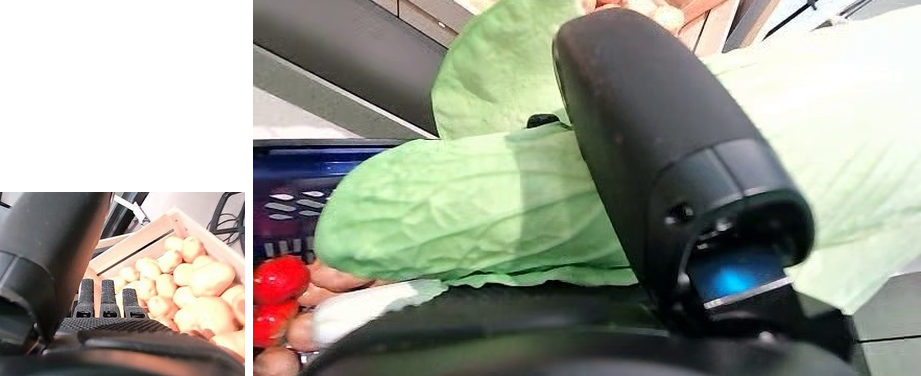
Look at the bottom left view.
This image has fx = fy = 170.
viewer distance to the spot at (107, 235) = 67 inches
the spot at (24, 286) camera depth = 2 inches
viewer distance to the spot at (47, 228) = 2 inches
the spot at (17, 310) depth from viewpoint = 2 inches
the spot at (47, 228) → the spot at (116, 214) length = 67 inches
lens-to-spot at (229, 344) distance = 11 inches
